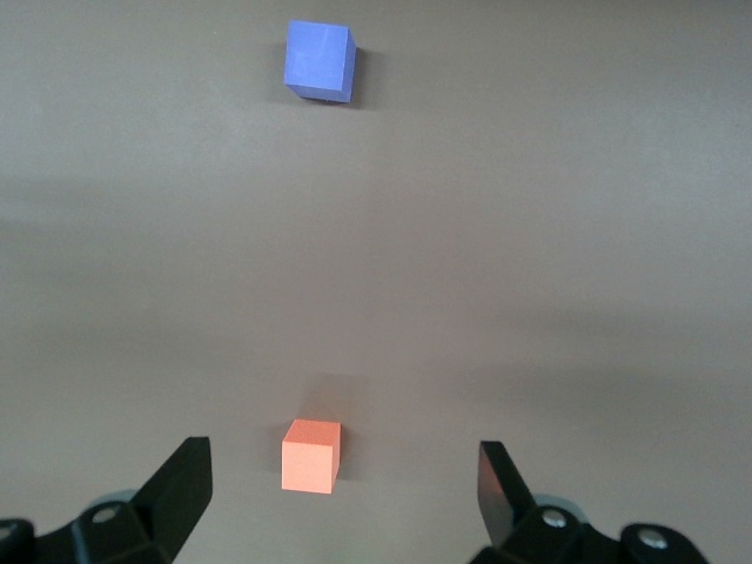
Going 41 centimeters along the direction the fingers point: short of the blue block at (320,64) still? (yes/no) no
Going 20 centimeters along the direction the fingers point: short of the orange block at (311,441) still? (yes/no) yes
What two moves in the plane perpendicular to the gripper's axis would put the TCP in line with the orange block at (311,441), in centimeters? 6.6 centimeters to the left / 17.1 centimeters down
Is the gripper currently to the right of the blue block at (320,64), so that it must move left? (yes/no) yes
